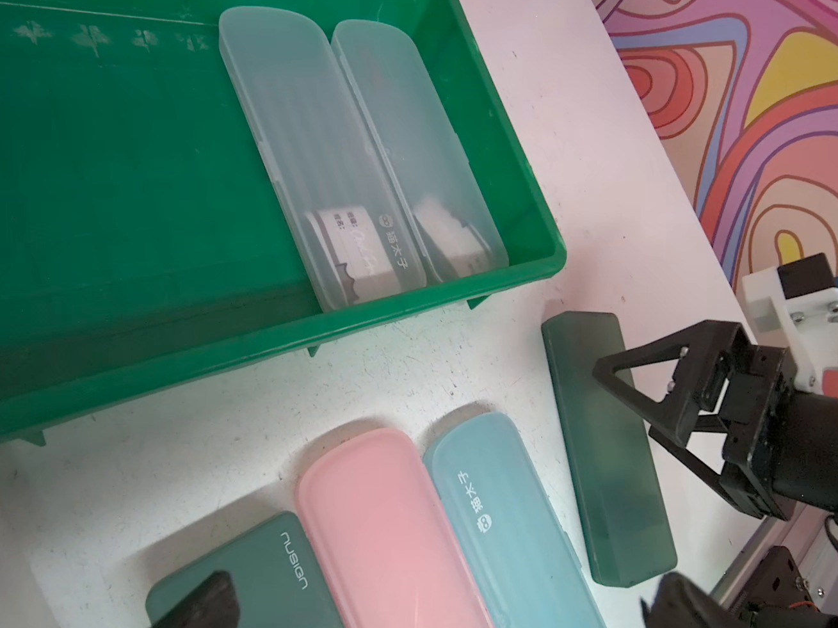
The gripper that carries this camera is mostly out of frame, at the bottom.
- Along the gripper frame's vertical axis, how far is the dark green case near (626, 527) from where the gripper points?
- The up/down move of the end effector in its own frame that lines it up with the dark green case near (626, 527) is 0.170 m down.
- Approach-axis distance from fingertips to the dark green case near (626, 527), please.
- The approach-axis offset between the TCP and the dark green case near (626, 527) is 0.174 m.
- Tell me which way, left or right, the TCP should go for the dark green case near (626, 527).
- Compared with the jaws, the dark green case near (626, 527) is off to the right.
